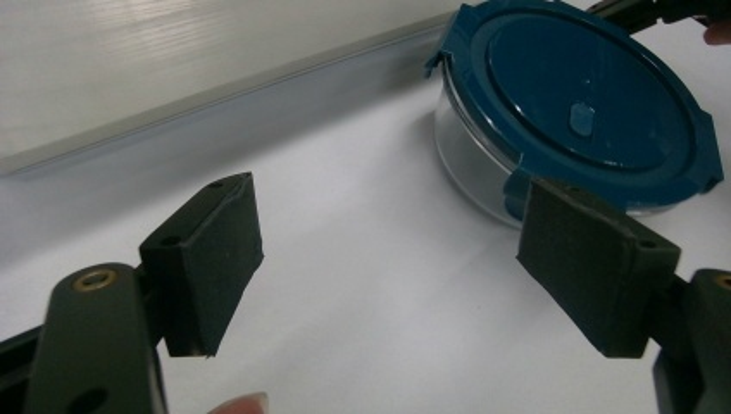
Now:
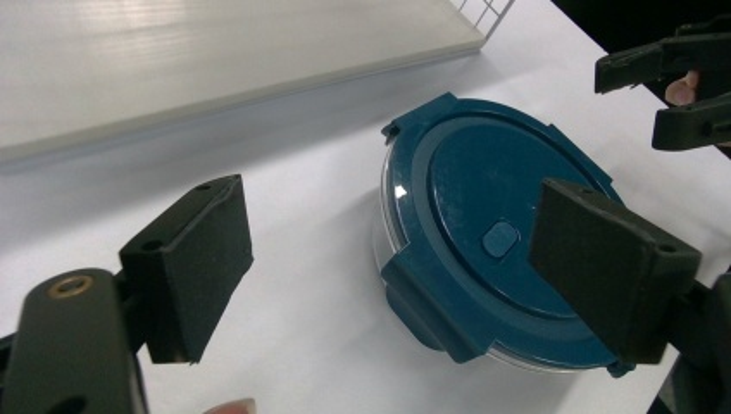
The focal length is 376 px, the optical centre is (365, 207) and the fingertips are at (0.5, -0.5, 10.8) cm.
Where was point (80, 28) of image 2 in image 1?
[86, 26]
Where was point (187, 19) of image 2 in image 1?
[192, 6]
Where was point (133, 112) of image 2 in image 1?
[145, 106]
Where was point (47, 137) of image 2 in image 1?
[61, 138]
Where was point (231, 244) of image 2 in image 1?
[244, 240]
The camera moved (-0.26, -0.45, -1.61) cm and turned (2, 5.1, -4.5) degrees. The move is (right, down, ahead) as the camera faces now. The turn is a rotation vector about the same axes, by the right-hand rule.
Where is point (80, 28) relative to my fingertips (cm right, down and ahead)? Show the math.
In image 1: (86, 26)
Lens distortion: small
Without the rotation = (86, 26) rotated by (-2, -5.1, 4.5) degrees = (52, 6)
Parallax in x = 52 - 80 = -28 px
Pixels from centre = 52 - 365 = -313 px
Depth = (focal length * move right - pixels from centre * move ahead) / parallax = (376 * (-0.26) - (-313) * (-1.61)) / (-28) = (-97.76 - 503.93) / (-28) = -601.69 / (-28) = 21.5 cm
Right of the camera: about -16.5 cm
Down from the camera: about -10.4 cm
From the fingertips = (right, down, depth) - fingertips = (-16.5, -10.4, 21.5) - (0.5, -0.5, 10.8) = (-17.0, -9.9, 10.7) cm
Between the fingers? no
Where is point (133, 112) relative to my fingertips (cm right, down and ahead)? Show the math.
In image 1: (145, 106)
Lens distortion: small
Without the rotation = (145, 106) rotated by (-2, -5.1, 4.5) degrees = (109, 96)
Parallax in x = 109 - 133 = -24 px
Pixels from centre = 109 - 365 = -256 px
Depth = (focal length * move right - pixels from centre * move ahead) / parallax = (376 * (-0.26) - (-256) * (-1.61)) / (-24) = (-97.76 - 412.16) / (-24) = -509.92 / (-24) = 21.2 cm
Right of the camera = (x - centre x) * depth / focal length = (133 - 365) * 21.2 / 376 = -13.1 cm
Down from the camera = (y - centre y) * depth / focal length = (112 - 207) * 21.2 / 376 = -5.4 cm
From the fingertips = (right, down, depth) - fingertips = (-13.1, -5.4, 21.2) - (0.5, -0.5, 10.8) = (-13.6, -4.9, 10.4) cm
Between the fingers? no
